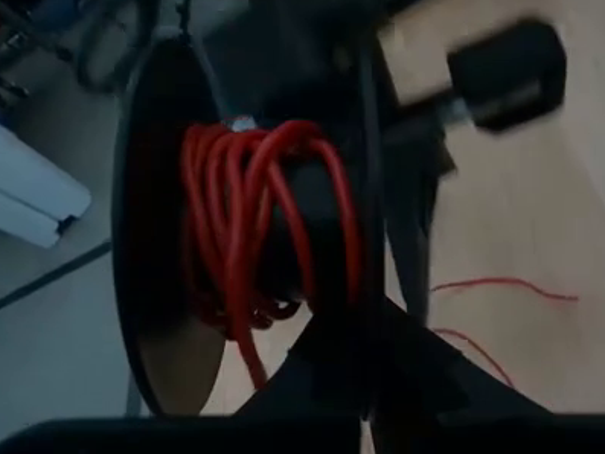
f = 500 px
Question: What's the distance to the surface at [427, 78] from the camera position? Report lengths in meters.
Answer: The camera is 0.441m from the surface at [427, 78].

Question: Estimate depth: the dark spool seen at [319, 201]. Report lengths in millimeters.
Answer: About 102mm from the camera.

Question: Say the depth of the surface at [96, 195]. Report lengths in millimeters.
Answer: Maybe 2524mm.

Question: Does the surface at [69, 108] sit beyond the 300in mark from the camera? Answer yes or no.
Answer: No

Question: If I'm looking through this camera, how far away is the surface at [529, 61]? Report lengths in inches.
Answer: Close to 6.7in.

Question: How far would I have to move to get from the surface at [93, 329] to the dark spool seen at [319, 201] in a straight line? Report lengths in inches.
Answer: approx 82.0in

